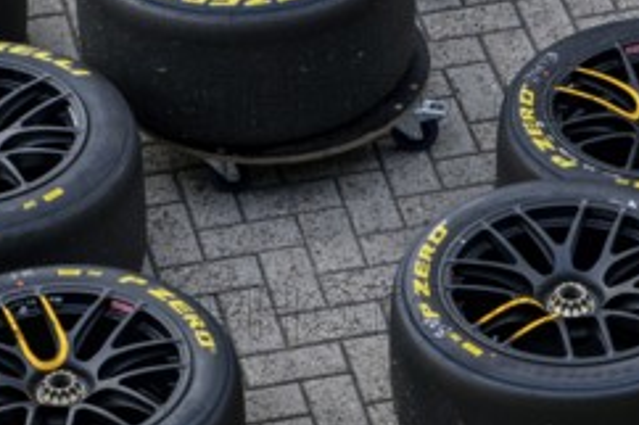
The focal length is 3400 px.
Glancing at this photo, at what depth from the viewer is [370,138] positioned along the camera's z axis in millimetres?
12344

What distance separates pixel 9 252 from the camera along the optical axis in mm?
11295

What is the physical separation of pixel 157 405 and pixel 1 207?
104 centimetres

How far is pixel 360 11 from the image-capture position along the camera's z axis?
39.4 feet

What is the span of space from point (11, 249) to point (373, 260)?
58.4 inches

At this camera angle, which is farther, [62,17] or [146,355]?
[62,17]

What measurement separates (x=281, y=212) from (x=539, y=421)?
83.9 inches

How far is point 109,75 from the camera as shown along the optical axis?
12.2m

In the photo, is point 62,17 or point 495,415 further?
point 62,17

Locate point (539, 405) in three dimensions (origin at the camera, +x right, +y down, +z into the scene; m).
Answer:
(0.68, 0.60, 10.49)

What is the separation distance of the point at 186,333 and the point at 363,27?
1656mm

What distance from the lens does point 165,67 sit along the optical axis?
12.0 m

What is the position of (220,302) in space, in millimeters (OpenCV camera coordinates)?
(-348, 316, 12005)

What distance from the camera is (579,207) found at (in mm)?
11194

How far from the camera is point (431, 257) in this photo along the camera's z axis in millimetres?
11028

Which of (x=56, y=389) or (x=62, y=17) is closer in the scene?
(x=56, y=389)

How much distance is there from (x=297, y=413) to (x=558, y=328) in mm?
1146

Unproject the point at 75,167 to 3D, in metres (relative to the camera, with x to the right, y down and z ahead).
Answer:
(-0.83, -0.15, 11.53)

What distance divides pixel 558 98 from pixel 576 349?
1.33m

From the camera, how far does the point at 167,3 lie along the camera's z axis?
1195 cm

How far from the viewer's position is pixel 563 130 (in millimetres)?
11801
